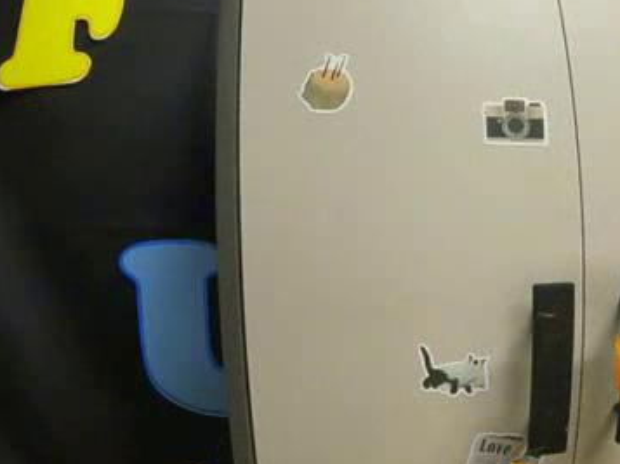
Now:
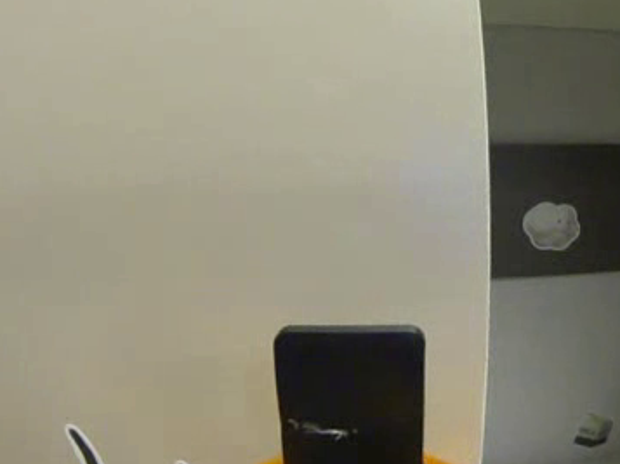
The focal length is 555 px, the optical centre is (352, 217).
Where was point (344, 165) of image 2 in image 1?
[534, 239]
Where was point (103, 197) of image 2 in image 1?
[446, 250]
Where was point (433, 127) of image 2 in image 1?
[562, 225]
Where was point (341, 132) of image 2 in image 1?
[532, 227]
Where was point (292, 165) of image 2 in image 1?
[517, 239]
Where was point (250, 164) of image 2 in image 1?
[502, 238]
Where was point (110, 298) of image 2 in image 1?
[446, 289]
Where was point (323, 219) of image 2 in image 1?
[527, 258]
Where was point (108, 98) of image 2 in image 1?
[447, 212]
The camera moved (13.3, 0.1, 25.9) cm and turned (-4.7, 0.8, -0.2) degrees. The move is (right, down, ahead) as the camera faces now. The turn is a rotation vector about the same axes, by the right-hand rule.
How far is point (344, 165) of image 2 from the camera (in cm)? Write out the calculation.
Match in image 1: (534, 239)
Lens distortion: too large to triangulate
Depth ~ 14.3 cm
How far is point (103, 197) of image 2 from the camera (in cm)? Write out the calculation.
Match in image 1: (446, 250)
Lens distortion: too large to triangulate
Depth ~ 14.4 cm
